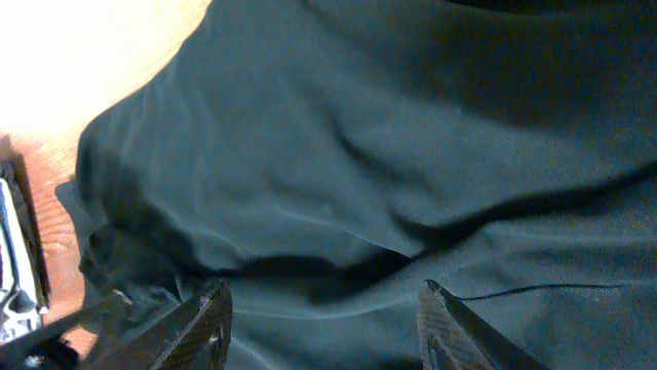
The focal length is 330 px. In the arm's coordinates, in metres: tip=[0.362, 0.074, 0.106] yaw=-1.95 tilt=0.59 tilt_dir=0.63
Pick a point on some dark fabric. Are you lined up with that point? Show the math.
Dark fabric: at (368, 145)
Going straight down, the gripper lands at: (419, 226)
Error right in the image ≈ -0.029 m
Error up in the image ≈ 0.044 m
Image right, in the arm's axes = (cos(yaw), sin(yaw)) = (cos(-1.95), sin(-1.95)) = (-0.370, -0.929)
Image up, in the arm's axes = (-sin(yaw), cos(yaw)) = (0.929, -0.370)
Move = error right × image right + error up × image up = -0.029 × (-0.370, -0.929) + 0.044 × (0.929, -0.370) = (0.052, 0.011) m
Target = tip + move = (0.362, 0.074) + (0.052, 0.011) = (0.414, 0.085) m
Length of the move = √(0.052² + 0.011²) = 0.053 m
Lined up (within 0.02 m)? 0.053 ≥ 0.02, so no
